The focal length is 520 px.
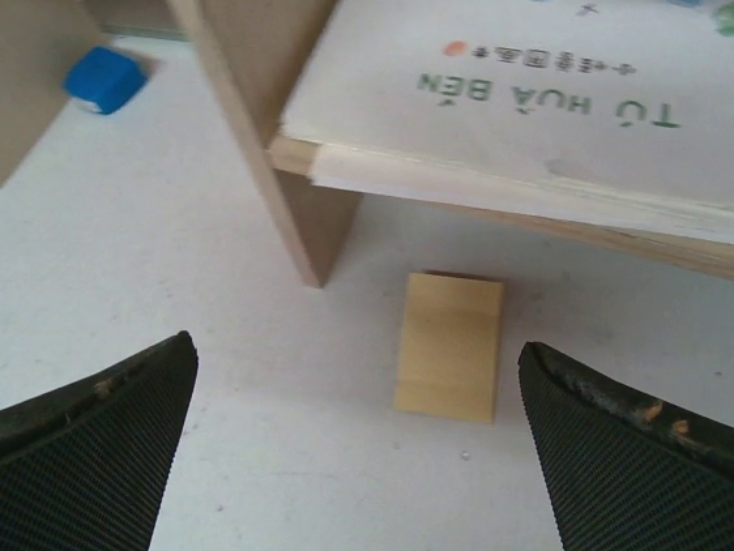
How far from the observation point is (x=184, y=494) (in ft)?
0.85

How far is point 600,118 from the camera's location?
16.7 cm

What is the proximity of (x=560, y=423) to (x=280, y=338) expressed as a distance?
197mm

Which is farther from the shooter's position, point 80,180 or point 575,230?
point 80,180

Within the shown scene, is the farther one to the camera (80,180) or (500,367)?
(80,180)

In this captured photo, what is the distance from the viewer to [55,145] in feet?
1.24

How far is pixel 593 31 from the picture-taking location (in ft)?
0.60

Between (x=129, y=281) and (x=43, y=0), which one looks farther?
(x=43, y=0)

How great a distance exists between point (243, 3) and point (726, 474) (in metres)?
0.17

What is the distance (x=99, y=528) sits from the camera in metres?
0.10

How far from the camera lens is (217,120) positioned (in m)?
0.37

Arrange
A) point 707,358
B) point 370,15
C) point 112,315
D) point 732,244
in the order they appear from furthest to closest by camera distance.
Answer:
point 112,315 → point 707,358 → point 370,15 → point 732,244

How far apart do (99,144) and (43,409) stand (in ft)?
1.11

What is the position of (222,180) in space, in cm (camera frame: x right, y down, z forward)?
(-9.7, -6.4, 34.8)

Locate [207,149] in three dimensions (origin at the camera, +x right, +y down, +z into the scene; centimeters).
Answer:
(-11.2, -8.8, 36.2)

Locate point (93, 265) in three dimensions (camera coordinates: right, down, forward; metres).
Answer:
(-0.175, -0.006, 0.327)

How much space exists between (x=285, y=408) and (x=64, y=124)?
0.28 metres

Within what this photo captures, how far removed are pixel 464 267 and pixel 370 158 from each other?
14.1cm

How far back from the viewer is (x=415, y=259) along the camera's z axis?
308 millimetres

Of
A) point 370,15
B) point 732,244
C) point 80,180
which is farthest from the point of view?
point 80,180

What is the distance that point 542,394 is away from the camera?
0.13 meters

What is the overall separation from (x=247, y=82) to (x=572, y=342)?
0.21m

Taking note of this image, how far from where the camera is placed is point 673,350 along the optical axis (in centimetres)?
26.9
